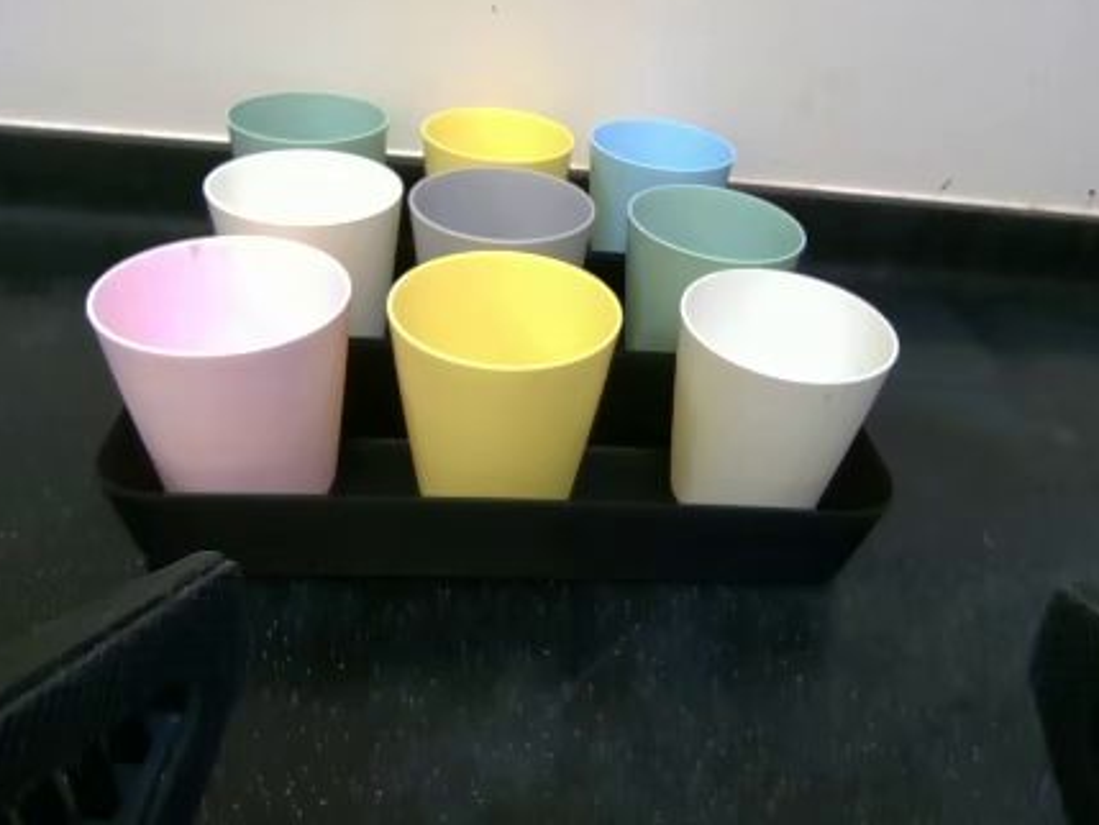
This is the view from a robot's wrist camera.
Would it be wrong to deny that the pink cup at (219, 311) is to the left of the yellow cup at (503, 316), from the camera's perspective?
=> yes
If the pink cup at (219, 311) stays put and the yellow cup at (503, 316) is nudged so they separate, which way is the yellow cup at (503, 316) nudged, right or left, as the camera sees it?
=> right
